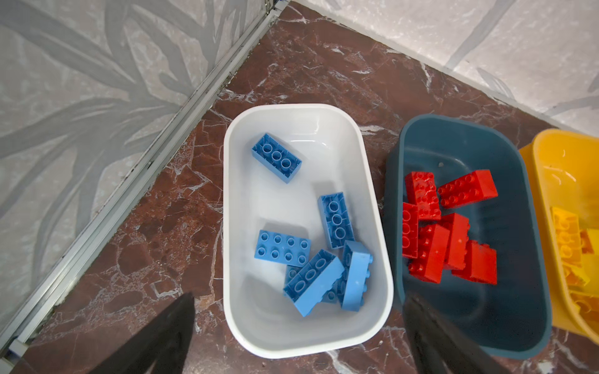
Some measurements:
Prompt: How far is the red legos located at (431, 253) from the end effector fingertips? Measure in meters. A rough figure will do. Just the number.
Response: 0.23

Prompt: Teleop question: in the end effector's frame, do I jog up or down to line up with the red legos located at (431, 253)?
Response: down

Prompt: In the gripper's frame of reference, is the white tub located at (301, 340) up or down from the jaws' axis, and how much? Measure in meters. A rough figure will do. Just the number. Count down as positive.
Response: 0.11

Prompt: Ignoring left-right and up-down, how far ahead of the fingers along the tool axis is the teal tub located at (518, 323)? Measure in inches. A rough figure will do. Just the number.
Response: 3

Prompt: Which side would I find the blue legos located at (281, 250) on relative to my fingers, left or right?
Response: left

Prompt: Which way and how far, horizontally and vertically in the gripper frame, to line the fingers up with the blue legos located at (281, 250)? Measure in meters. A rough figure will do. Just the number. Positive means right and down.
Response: [-0.02, 0.09]

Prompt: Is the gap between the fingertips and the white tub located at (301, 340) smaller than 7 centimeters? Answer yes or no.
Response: No

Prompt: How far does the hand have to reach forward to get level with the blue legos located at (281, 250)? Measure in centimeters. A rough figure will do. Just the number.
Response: 13

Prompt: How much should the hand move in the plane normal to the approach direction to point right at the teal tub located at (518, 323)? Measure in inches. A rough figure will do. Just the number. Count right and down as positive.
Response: [9, 5]

